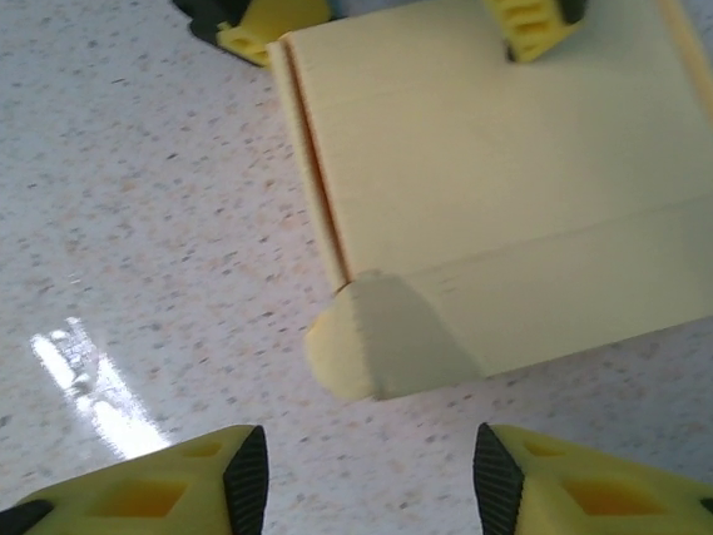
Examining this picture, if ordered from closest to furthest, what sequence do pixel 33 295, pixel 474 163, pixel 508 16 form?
pixel 508 16 → pixel 474 163 → pixel 33 295

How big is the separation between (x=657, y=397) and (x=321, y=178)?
0.159m

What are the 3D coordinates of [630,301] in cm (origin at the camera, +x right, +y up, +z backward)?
(9.1, -1.1, -16.1)

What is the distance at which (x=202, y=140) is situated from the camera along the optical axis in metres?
0.224

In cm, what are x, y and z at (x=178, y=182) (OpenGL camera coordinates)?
(-8.0, 3.8, -22.1)

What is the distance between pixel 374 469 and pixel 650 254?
0.424 ft

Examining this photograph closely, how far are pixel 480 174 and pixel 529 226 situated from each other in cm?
2.5

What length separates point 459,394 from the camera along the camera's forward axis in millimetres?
198

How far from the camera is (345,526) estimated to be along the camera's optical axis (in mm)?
191

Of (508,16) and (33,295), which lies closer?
(508,16)

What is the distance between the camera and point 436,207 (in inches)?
6.65

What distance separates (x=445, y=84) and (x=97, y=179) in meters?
0.159

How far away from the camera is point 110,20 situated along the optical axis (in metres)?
0.238

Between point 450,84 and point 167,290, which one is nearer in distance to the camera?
point 450,84

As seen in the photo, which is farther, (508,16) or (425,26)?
(425,26)

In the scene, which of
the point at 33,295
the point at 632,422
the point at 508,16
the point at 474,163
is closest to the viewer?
the point at 508,16

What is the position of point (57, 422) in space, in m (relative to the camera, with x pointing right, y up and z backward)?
(-0.124, -0.064, -0.204)

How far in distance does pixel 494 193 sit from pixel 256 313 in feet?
0.355

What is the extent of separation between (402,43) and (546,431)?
6.35 inches

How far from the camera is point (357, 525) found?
191 millimetres

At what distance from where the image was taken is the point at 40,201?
0.729 ft

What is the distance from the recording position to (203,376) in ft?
0.671

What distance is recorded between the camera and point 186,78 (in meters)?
0.231
